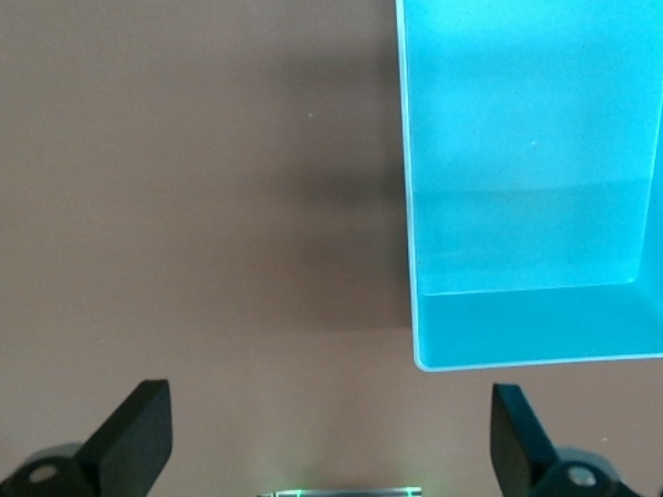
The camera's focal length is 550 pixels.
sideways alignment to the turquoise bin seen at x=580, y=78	Right: 19.0 cm.
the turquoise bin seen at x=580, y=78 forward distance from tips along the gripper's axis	31.0 cm.
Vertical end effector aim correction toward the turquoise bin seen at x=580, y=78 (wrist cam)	Up.
